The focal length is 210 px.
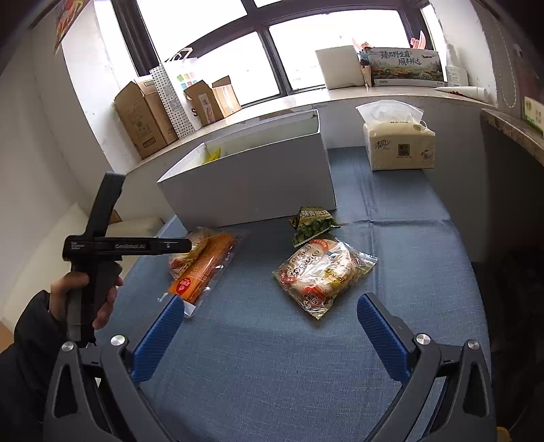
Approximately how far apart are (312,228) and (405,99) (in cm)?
40.5

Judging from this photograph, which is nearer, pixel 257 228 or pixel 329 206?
pixel 329 206

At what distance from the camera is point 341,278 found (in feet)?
0.628

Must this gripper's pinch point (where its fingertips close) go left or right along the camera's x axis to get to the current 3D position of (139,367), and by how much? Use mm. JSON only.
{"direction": "left", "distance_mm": 50}

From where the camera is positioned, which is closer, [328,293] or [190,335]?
[328,293]

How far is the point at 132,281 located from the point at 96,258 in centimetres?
20.1

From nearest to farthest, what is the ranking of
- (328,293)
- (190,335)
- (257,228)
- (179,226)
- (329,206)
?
1. (328,293)
2. (190,335)
3. (329,206)
4. (257,228)
5. (179,226)

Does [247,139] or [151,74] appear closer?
[247,139]

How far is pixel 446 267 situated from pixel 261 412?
0.770ft

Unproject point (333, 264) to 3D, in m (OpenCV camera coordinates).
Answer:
(0.067, 0.030, 0.207)

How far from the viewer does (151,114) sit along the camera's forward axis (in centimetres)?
70.7

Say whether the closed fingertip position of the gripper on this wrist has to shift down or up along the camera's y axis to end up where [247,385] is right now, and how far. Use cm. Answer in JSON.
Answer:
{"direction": "down", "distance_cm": 10.1}

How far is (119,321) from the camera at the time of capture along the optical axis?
265 millimetres

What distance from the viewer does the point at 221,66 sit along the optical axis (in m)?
0.824

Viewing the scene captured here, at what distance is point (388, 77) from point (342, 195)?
59.5cm

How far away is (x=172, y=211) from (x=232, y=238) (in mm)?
636

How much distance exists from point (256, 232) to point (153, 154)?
79.5 cm

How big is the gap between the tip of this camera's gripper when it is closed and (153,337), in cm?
7.6

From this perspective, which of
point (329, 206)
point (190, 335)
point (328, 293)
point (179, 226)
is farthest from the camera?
point (179, 226)

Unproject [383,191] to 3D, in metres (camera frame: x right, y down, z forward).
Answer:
(0.186, -0.071, 0.295)

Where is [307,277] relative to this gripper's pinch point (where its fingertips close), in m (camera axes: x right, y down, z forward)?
(0.039, 0.007, 0.079)

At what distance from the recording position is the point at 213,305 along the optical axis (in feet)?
0.789

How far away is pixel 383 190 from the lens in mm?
297

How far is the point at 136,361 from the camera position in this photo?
5.6 cm

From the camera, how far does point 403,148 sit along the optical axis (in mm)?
291

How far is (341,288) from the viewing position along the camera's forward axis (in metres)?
0.190

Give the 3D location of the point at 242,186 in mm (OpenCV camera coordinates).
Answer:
(-39, -72, 303)
